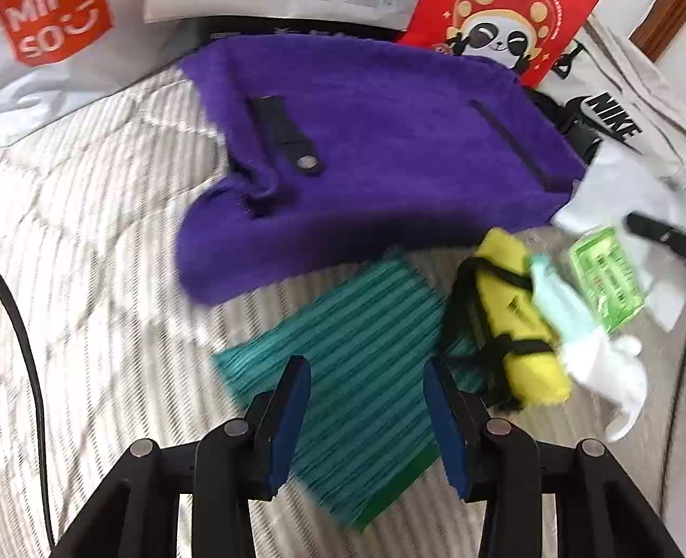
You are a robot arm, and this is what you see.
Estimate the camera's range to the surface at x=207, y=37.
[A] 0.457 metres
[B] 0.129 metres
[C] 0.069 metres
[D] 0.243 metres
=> D
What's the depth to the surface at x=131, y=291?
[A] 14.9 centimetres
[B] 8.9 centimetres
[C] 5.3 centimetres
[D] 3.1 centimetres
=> A
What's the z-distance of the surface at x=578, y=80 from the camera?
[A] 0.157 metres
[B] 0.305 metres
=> B
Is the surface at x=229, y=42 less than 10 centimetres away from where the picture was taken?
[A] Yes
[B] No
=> B
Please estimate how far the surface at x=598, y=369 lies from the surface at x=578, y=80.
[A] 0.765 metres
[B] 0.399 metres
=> B
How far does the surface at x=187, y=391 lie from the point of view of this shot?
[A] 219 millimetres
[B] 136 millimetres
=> B
